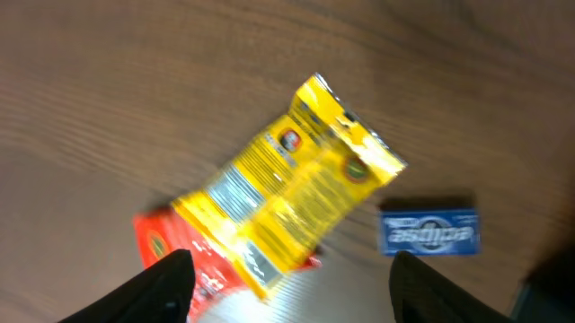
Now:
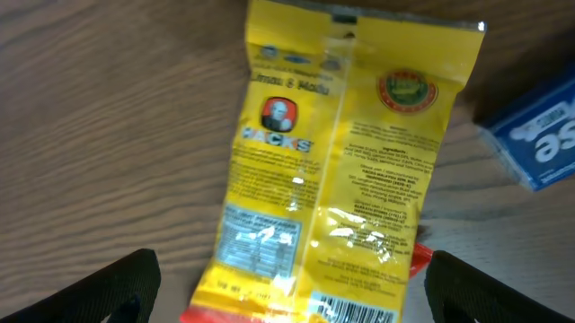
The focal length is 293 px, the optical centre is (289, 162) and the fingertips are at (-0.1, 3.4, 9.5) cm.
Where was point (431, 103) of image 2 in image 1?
[363, 183]
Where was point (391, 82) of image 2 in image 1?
[350, 160]
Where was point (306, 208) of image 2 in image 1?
[273, 194]
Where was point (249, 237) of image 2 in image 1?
[233, 189]
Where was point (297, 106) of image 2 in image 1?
[302, 142]
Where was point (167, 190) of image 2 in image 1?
[188, 137]
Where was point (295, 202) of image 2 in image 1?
[269, 187]
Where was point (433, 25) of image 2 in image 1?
[385, 148]
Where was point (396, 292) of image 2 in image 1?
[290, 266]
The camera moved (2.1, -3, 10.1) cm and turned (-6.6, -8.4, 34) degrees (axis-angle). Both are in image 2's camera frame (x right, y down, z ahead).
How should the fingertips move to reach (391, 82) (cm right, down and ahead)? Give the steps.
Same point in image 1: (350, 160)
Lens distortion: small
Corrected for the turn = (350, 160) rotated by (6.6, 8.4, -34) degrees = (373, 79)
Disparity in x = 373 - 391 = -18 px
Pixels from centre = 373 - 289 = 84 px
Depth = (focal length * move right - pixels from centre * move ahead) / disparity = (293 * 2.1 - 84 * 10.1) / (-18) = (615.3 - 848.4) / (-18) = -233.1 / (-18) = 12.9 cm
Right of the camera = (x - centre x) * depth / focal length = (391 - 289) * 12.9 / 293 = 4.5 cm
Down from the camera = (y - centre y) * depth / focal length = (82 - 162) * 12.9 / 293 = -3.5 cm
Offset = (right, down, depth) - fingertips = (4.5, -3.5, 12.9) - (-0.1, 3.4, 9.5) = (4.6, -6.9, 3.4) cm
Between the fingers? no
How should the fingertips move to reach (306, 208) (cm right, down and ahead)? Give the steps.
Same point in image 1: (273, 194)
Lens distortion: small
Corrected for the turn = (273, 194) rotated by (6.6, 8.4, -34) degrees = (324, 153)
Disparity in y = 153 - 208 = -55 px
Pixels from centre = 153 - 162 = -9 px
Depth = (focal length * move down - pixels from centre * move ahead) / disparity = (293 * (-3) - (-9) * 10.1) / (-55) = (-879 - (-90.9)) / (-55) = -788.1 / (-55) = 14.3 cm
Right of the camera = (x - centre x) * depth / focal length = (306 - 289) * 14.3 / 293 = 0.8 cm
Down from the camera = (y - centre y) * depth / focal length = (208 - 162) * 14.3 / 293 = 2.2 cm
Offset = (right, down, depth) - fingertips = (0.8, 2.2, 14.3) - (-0.1, 3.4, 9.5) = (0.9, -1.2, 4.8) cm
Between the fingers? no
